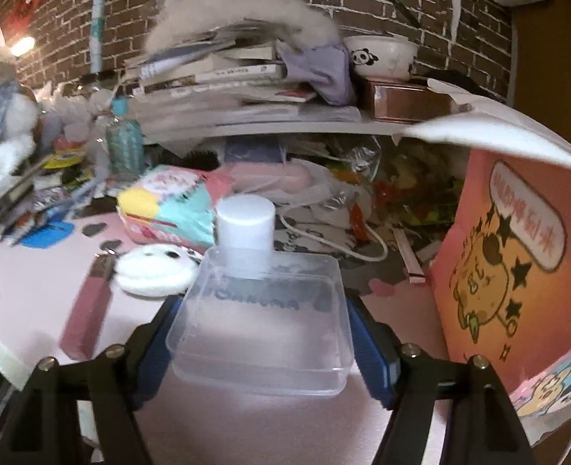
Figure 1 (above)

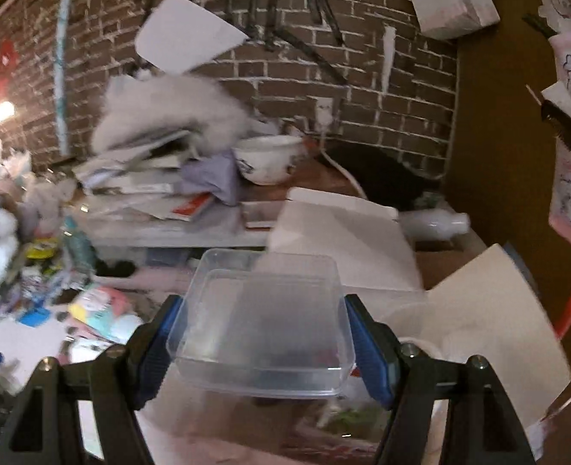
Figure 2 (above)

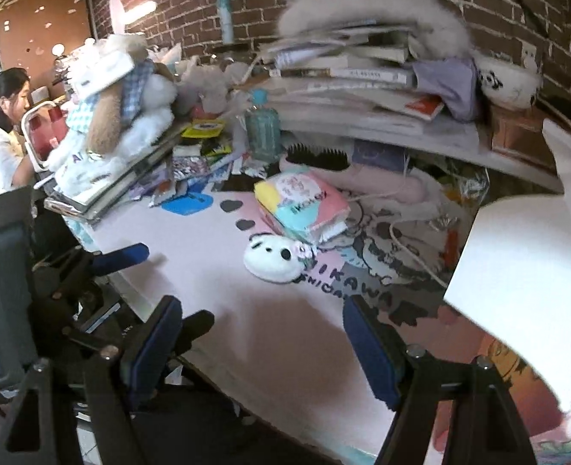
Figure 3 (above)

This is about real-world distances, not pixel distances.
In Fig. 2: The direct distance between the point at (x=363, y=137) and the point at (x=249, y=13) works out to forty-three centimetres.
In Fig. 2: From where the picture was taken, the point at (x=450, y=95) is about fifty-four centimetres away.
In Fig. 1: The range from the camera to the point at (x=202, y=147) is thirty centimetres.
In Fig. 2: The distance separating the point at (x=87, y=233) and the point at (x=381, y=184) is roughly fifty-three centimetres.
